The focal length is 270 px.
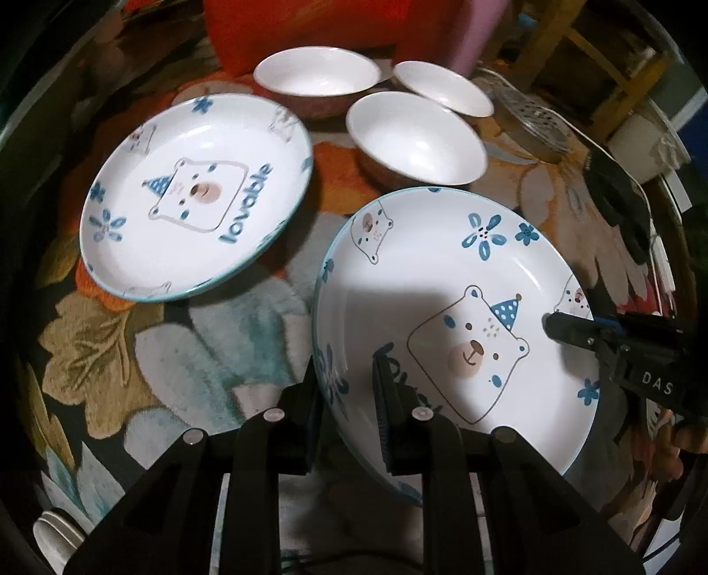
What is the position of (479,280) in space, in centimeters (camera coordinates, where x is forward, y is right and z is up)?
(16.8, 8.4, 1.0)

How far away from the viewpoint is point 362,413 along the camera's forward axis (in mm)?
117

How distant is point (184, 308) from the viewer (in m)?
0.156

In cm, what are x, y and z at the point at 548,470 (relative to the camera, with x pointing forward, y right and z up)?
(4.8, 5.3, -4.8)

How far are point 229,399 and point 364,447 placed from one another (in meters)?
0.094

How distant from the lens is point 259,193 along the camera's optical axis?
0.583ft

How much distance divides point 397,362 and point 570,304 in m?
0.131

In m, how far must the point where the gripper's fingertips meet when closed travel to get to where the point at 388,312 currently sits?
0.036

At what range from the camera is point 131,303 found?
0.149m

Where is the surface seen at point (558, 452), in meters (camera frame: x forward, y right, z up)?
(0.111, 0.128, -0.098)

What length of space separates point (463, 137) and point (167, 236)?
0.805ft

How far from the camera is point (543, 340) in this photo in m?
0.152

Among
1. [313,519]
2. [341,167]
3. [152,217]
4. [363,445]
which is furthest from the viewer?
[341,167]

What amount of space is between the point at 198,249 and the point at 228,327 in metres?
0.058

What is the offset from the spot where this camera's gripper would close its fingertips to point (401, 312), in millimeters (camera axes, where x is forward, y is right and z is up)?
(20, 28, 25)

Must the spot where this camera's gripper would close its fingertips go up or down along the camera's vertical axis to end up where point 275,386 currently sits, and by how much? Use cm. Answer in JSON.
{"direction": "down", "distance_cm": 2.1}

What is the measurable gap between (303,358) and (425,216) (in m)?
0.115

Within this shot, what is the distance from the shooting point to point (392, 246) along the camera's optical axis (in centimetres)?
15.8

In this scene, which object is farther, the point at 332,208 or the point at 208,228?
the point at 332,208

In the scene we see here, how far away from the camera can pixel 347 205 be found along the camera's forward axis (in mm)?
198

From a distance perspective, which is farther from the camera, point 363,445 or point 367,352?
point 367,352

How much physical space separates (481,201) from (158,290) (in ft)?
0.695

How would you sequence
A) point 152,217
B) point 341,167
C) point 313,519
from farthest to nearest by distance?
1. point 341,167
2. point 152,217
3. point 313,519

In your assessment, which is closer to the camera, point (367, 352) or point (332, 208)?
point (367, 352)

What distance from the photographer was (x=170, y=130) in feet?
0.551

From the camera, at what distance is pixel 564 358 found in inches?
5.61

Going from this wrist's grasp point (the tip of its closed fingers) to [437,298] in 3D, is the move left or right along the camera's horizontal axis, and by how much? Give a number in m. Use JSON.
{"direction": "right", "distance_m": 0.052}
